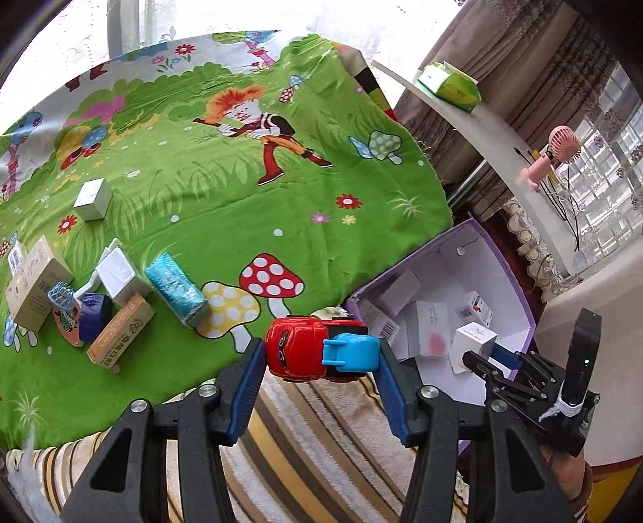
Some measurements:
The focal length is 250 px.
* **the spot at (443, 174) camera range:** 1.13 m
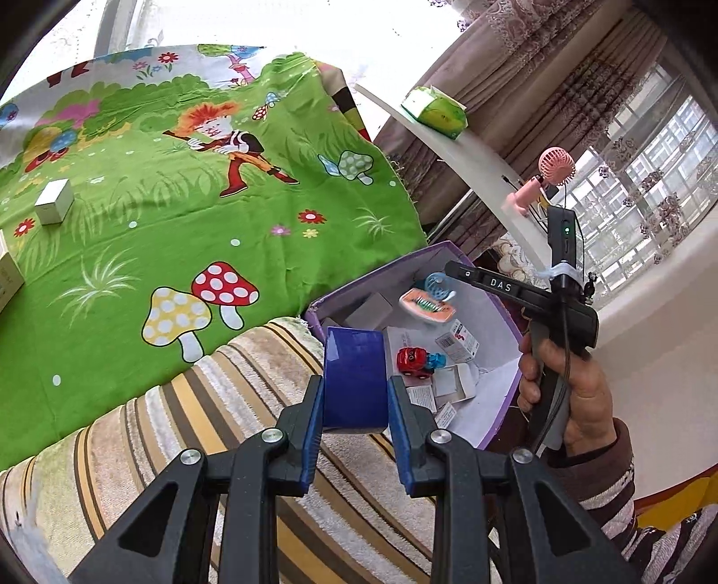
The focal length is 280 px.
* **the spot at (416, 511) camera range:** 0.13 m
